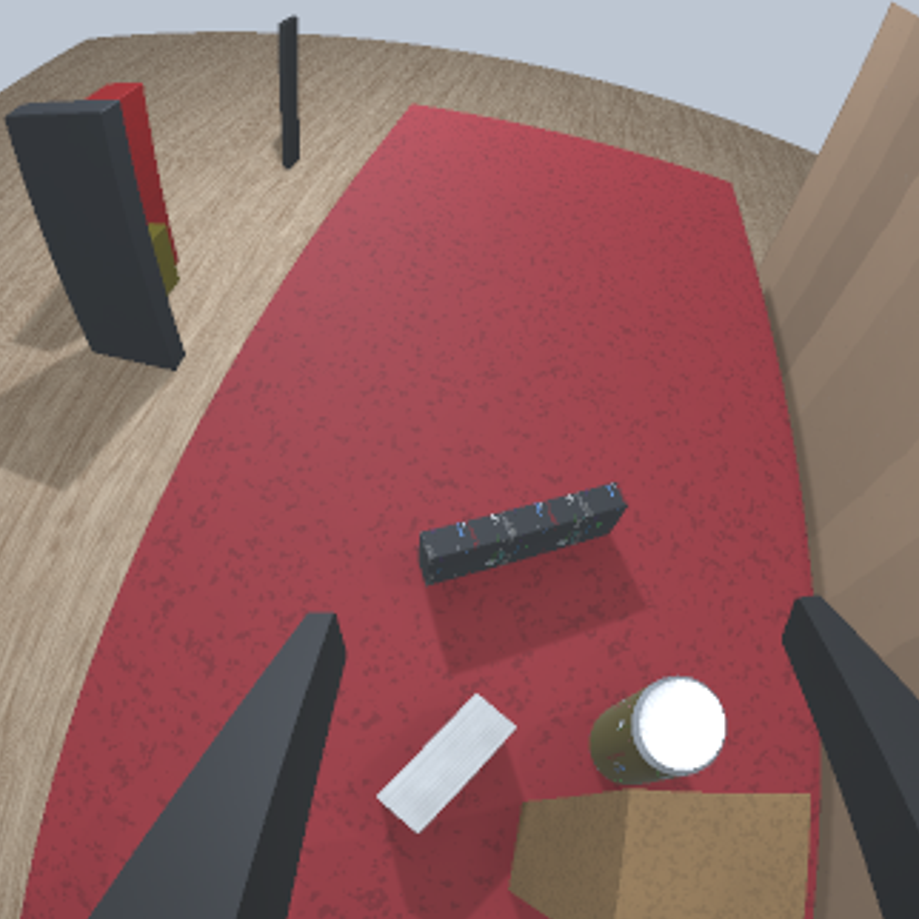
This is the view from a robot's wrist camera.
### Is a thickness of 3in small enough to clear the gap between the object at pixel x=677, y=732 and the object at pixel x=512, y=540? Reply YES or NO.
YES

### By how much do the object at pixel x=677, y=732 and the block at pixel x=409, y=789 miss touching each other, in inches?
3

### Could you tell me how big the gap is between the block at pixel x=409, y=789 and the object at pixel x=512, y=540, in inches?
4

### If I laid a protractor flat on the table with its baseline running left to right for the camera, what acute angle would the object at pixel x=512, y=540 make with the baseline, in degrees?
18

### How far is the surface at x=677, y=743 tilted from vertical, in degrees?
90

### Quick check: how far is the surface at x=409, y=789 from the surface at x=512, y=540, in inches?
9

